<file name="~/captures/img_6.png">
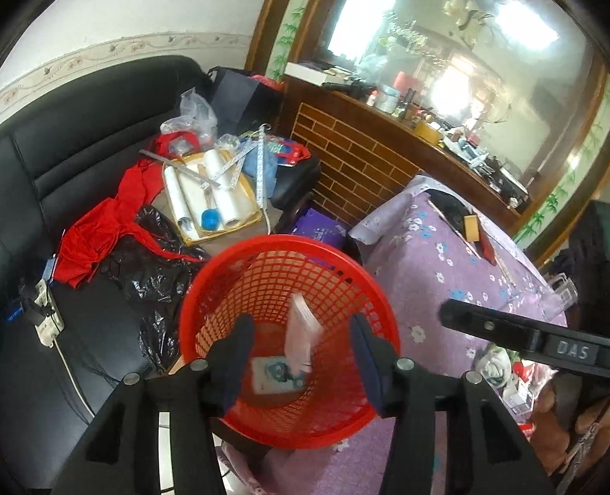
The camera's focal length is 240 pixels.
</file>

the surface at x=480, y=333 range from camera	10.7 cm.
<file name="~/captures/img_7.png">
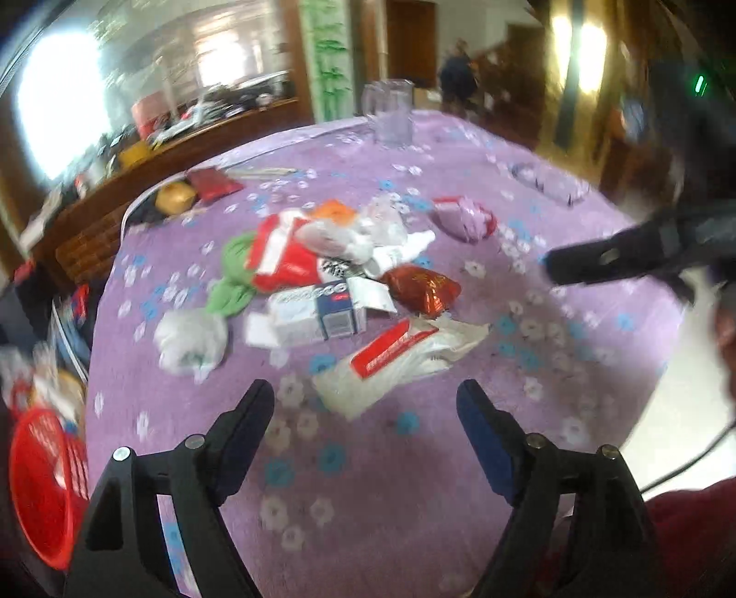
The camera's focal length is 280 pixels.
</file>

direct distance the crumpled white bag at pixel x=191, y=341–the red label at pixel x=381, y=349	15.0 cm.
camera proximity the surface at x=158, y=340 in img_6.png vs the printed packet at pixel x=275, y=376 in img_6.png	The printed packet at pixel x=275, y=376 in img_6.png.
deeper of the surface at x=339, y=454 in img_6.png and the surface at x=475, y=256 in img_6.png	The surface at x=475, y=256 in img_6.png.
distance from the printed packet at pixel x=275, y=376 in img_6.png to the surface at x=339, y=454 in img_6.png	16.6 cm.
